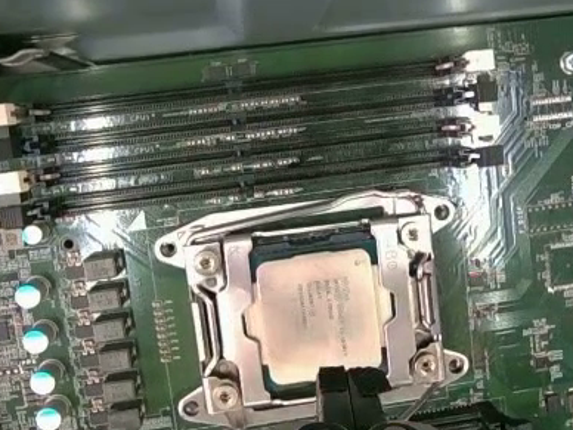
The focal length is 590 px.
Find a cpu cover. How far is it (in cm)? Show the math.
Pixel: (411, 297)
Opposite edges: (195, 325), (436, 289)
Apparent size = √((436 − 195)² + (325 − 289)²) = 244 px
True size ≈ 8.2 cm
Distance from the camera = focal length × true size ÷ apparent size = 590 × 8.2 ÷ 244 = 19.8 cm
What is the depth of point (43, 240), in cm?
19.1
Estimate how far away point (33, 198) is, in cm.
17.8
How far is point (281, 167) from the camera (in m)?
0.20
